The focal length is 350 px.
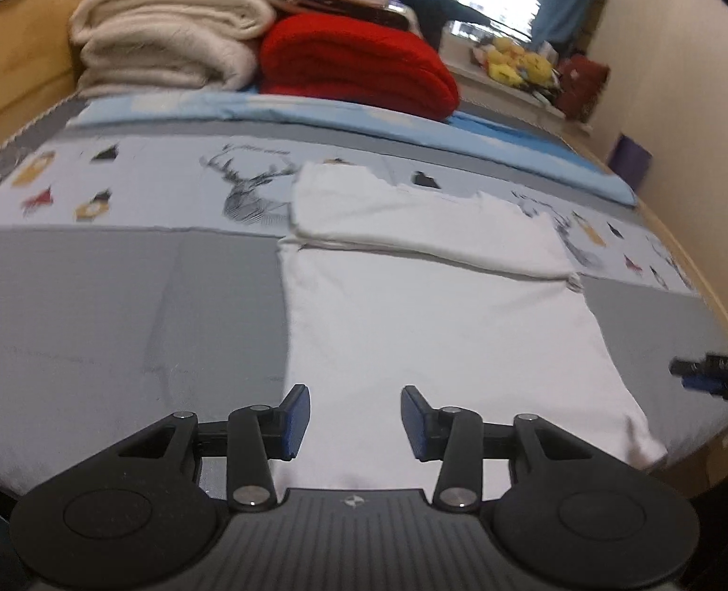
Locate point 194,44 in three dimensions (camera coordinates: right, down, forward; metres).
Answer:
(-0.418, -0.634, 0.635)

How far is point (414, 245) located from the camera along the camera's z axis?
452 millimetres

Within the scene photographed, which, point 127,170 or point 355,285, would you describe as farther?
point 127,170

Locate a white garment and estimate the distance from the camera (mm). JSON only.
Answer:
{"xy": [437, 332], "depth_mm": 370}

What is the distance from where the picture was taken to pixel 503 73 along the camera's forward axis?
126.4 cm

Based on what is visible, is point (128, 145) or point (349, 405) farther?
point (128, 145)

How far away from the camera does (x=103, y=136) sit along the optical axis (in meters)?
0.535

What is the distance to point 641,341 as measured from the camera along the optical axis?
0.472 metres

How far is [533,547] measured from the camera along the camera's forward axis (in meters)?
0.042

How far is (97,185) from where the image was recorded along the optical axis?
42.2 cm

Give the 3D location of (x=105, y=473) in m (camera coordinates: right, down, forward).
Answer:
(-0.056, 0.038, 0.053)

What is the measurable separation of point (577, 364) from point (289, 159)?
1.824ft

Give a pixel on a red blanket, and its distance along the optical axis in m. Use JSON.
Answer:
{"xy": [361, 72], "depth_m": 0.796}

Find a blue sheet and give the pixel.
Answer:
[507, 139]

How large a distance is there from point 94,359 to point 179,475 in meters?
0.286

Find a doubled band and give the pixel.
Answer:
[413, 219]

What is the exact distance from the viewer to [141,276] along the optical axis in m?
0.332

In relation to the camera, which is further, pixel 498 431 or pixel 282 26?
pixel 282 26

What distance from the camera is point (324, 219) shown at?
0.444 meters

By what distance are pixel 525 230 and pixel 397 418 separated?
1.431 feet

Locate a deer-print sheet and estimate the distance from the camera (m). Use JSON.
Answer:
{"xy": [143, 191], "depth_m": 0.435}

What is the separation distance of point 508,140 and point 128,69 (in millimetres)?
1220
